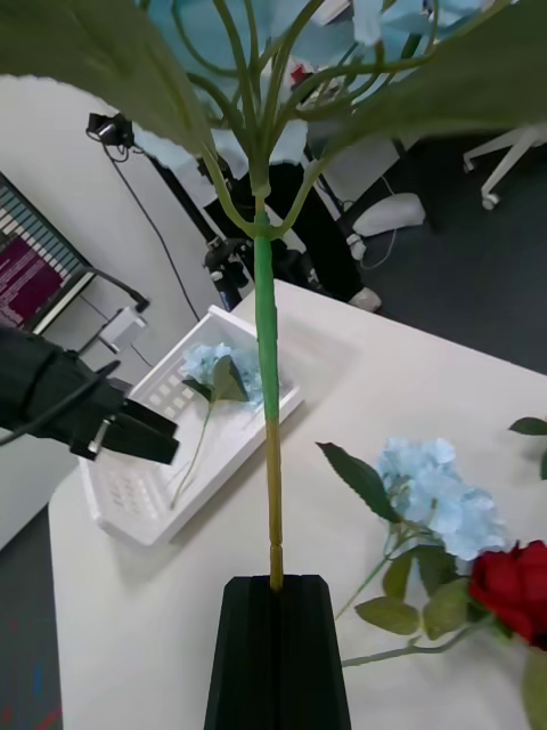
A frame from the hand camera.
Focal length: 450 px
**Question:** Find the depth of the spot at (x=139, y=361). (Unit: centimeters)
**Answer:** 242.4 cm

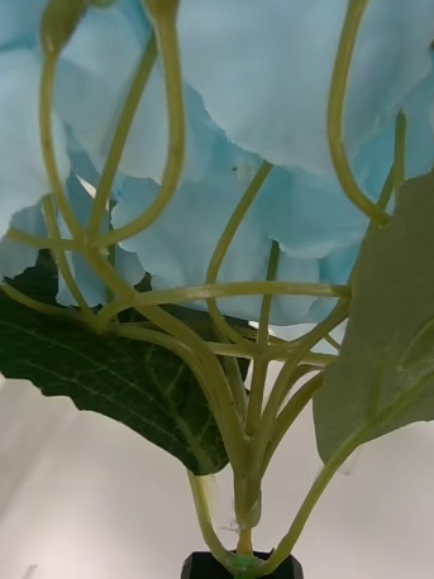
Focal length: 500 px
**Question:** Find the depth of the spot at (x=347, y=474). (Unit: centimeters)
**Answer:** 21.8 cm

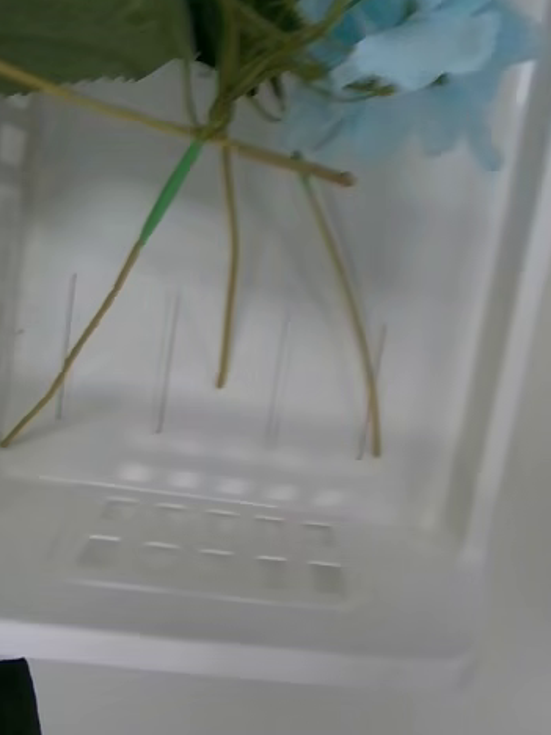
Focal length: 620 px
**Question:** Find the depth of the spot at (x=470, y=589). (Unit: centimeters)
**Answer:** 28.4 cm

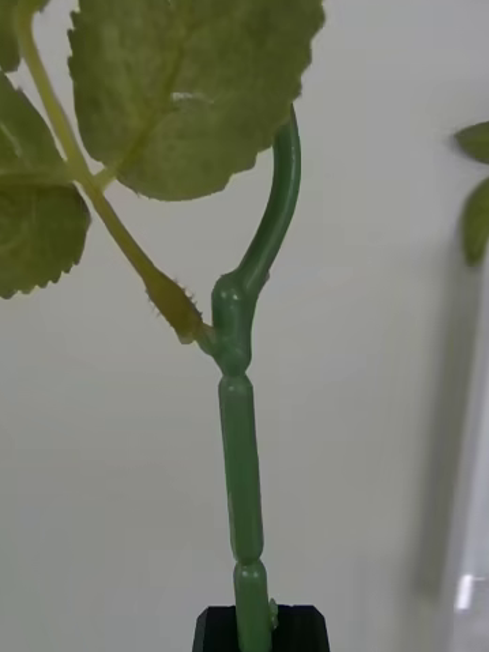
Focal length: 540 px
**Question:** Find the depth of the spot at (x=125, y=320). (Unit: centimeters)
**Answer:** 42.2 cm

